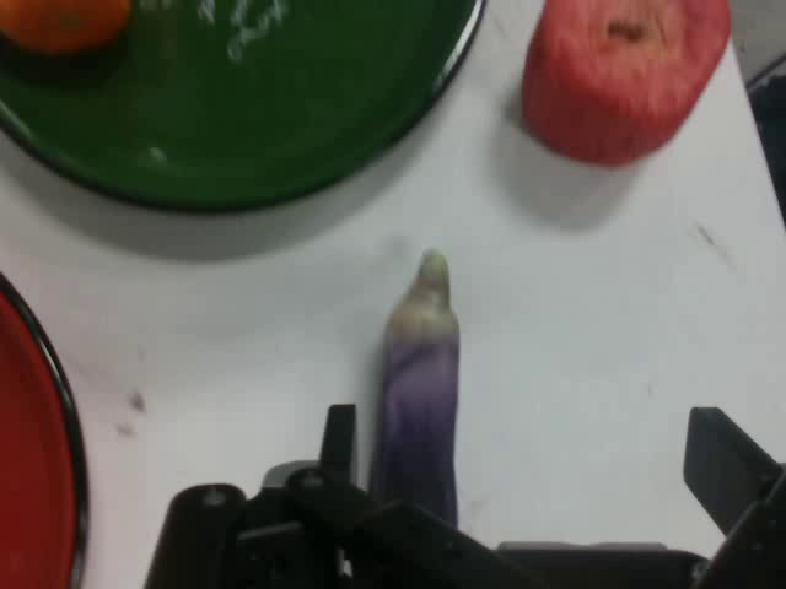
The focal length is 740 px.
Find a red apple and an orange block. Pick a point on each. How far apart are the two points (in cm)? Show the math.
Red apple: at (623, 74), depth: about 26.0 cm
Orange block: at (55, 21), depth: about 28.6 cm
Difference across the image: about 21.1 cm
Depth difference = 28.6 - 26.0 = 2.6 cm
Total distance = sqrt(difference across the image^2 + depth difference^2) = sqrt(21.1^2 + 2.6^2) = 21.3 cm
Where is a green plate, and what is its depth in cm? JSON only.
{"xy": [270, 123], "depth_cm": 30.7}
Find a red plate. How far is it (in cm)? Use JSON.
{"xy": [32, 491], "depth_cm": 28.3}
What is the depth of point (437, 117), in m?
0.315
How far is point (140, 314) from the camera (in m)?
0.306
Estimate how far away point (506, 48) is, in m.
0.318
